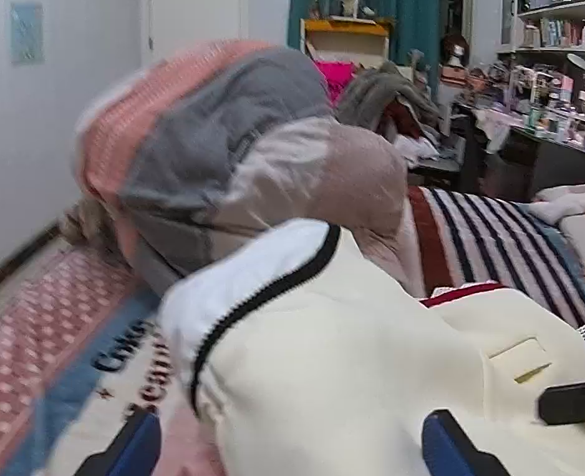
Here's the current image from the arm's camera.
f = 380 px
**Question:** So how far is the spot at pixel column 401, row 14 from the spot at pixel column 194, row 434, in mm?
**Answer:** 3042 millimeters

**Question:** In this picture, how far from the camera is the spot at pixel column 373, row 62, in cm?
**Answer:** 265.3 centimeters

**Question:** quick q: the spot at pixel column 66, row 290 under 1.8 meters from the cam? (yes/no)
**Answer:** Yes

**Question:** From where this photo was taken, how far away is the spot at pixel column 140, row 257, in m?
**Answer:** 0.599 meters

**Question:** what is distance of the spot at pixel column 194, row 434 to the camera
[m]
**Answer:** 0.428 meters

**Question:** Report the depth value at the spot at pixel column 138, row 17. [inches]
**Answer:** 110.3 inches

